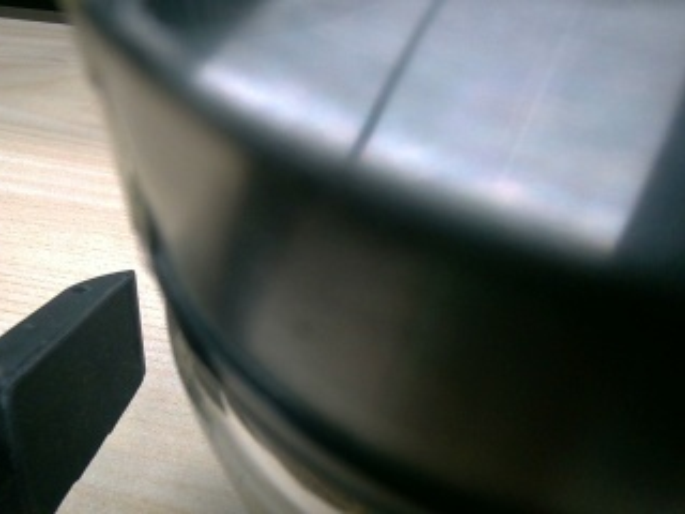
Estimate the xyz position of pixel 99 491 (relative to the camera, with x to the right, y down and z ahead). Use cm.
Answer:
(-8.7, 8.4, 16.0)

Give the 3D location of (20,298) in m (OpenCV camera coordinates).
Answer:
(-0.149, 0.019, 0.205)

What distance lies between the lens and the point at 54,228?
23.1cm

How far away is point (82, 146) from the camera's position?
0.271 metres

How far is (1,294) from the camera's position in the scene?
0.669 ft

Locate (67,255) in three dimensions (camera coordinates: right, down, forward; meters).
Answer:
(-0.136, -0.001, 0.221)

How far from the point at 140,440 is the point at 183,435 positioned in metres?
0.016

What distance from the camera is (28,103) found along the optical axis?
0.292 metres

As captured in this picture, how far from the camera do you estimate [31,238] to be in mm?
225

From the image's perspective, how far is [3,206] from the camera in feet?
0.774

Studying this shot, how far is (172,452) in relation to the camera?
17.1 centimetres

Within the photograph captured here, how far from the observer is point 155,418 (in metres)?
0.178

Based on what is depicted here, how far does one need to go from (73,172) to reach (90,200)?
2.6 cm

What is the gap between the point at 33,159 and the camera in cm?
26.0
